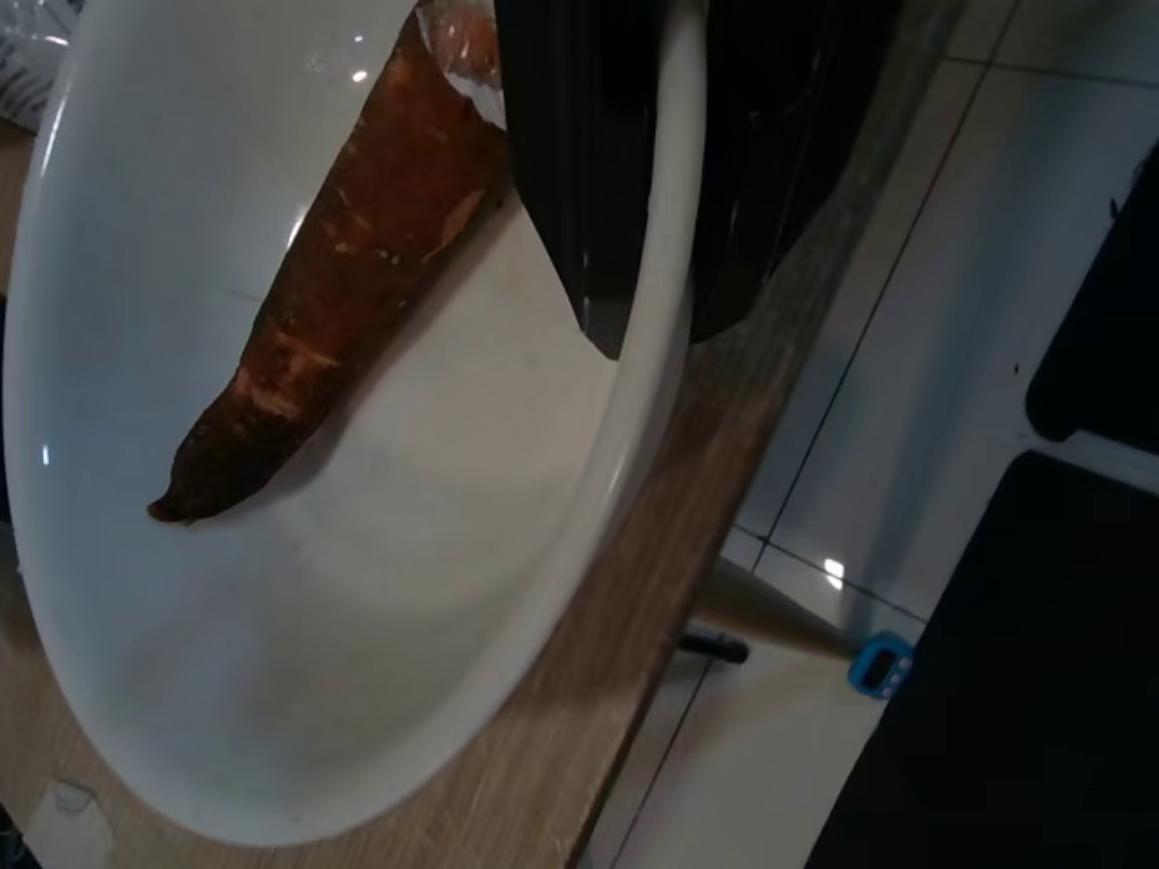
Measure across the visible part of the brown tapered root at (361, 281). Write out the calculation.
True span: about 2.3 cm
Opposite edges: (292, 245), (414, 309)
Span in pixels = sqrt((414 - 292)^2 + (309 - 245)^2) = 138 px
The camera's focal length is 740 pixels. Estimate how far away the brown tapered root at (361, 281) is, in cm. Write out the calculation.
Depth = focal length * true span / span in pixels = 740 * 2.3 / 138 = 12.3 cm
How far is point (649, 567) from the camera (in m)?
0.15
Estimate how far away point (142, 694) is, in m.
0.12
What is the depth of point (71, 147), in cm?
15.1
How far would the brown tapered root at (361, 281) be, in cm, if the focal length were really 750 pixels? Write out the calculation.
Depth = focal length * true span / span in pixels = 750 * 2.3 / 138 = 12.5 cm
